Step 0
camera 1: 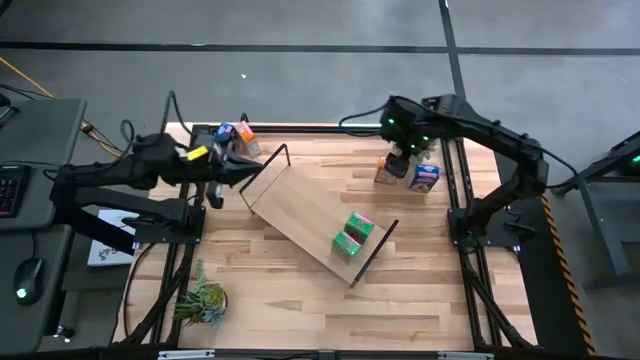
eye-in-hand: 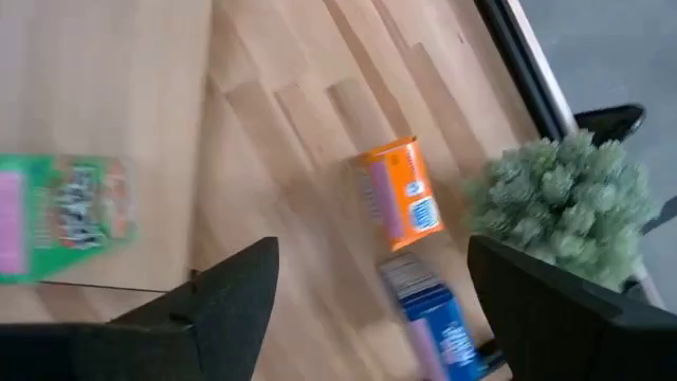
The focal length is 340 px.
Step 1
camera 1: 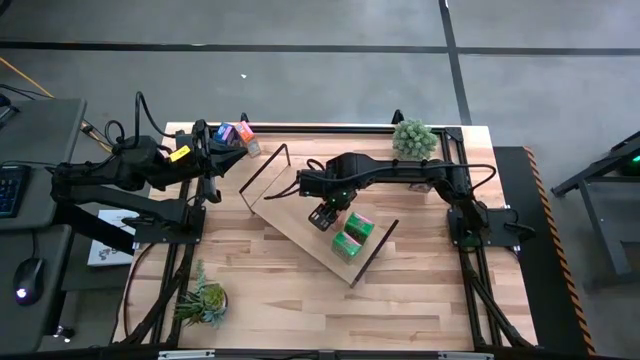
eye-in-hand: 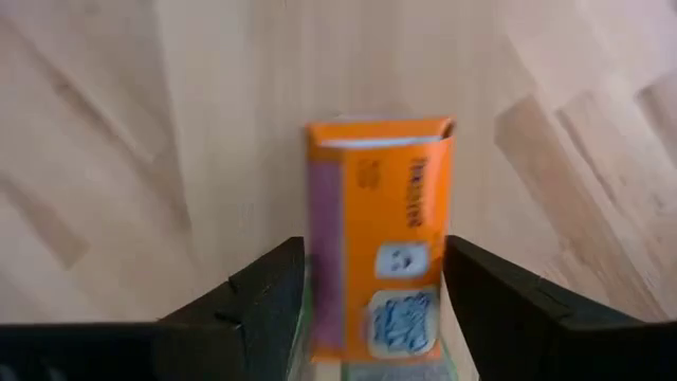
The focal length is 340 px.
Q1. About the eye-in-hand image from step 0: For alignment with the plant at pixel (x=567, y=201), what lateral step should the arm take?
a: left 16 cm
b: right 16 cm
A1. b: right 16 cm

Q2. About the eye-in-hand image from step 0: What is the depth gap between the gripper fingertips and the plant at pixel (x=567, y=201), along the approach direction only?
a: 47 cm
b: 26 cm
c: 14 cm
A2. c: 14 cm

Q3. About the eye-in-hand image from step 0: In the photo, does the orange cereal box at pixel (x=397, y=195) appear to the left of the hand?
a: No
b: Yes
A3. a: No

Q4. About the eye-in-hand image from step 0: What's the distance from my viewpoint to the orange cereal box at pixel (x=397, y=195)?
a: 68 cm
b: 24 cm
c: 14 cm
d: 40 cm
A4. b: 24 cm

